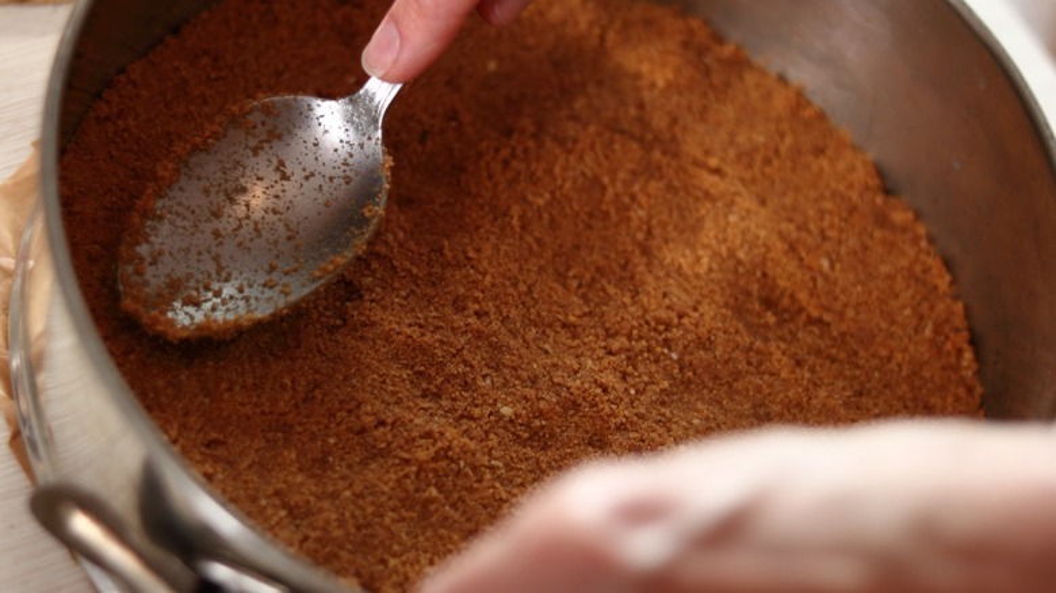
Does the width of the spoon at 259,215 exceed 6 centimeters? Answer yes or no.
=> No.
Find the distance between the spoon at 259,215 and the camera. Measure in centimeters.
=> 30.0 centimeters or so.
